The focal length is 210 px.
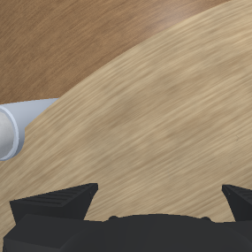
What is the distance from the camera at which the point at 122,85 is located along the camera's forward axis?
279 millimetres

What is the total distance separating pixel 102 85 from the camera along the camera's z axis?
283mm

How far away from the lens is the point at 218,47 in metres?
0.252

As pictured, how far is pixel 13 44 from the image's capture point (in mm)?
1078

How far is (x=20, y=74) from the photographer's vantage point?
1.097 meters

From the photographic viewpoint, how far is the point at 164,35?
0.857ft

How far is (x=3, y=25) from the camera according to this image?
3.514ft

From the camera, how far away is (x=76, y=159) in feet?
1.002

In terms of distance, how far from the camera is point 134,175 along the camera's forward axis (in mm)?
296
